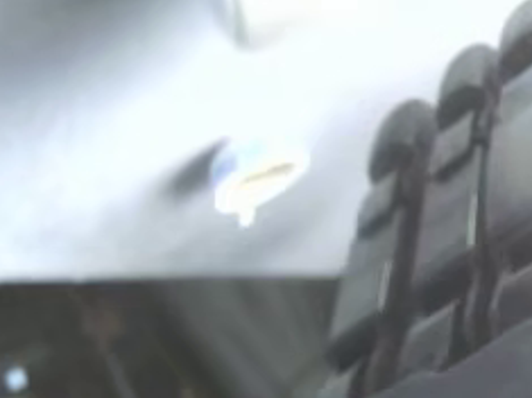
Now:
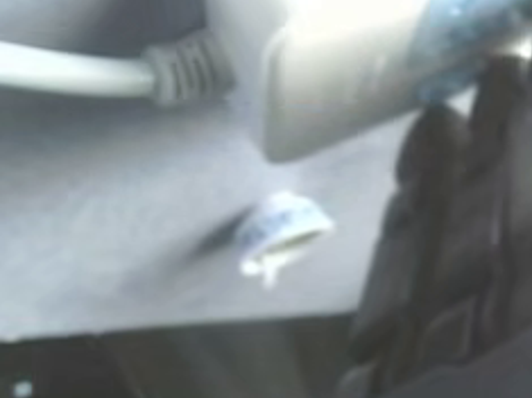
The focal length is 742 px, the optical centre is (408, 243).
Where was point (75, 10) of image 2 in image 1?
out of view
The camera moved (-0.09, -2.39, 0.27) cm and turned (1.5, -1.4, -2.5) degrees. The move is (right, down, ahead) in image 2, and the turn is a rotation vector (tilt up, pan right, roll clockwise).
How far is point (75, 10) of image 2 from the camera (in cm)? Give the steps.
In image 1: out of view, so can't triangulate
Estimated depth ≈ 14.1 cm
